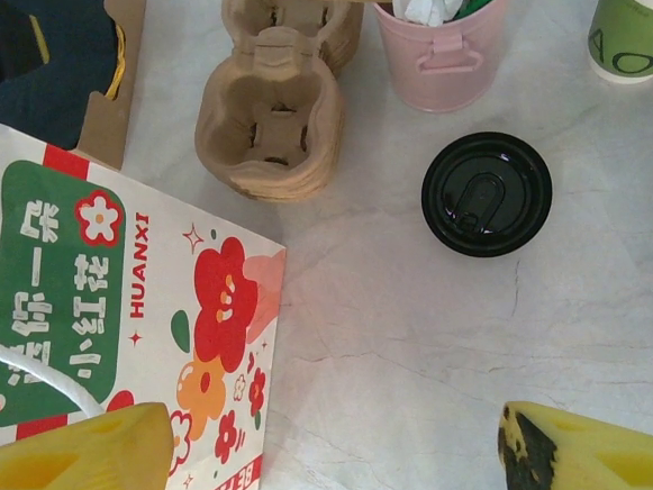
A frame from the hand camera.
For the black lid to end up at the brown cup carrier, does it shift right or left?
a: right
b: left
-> b
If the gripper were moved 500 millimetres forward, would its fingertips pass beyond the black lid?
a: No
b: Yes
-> b
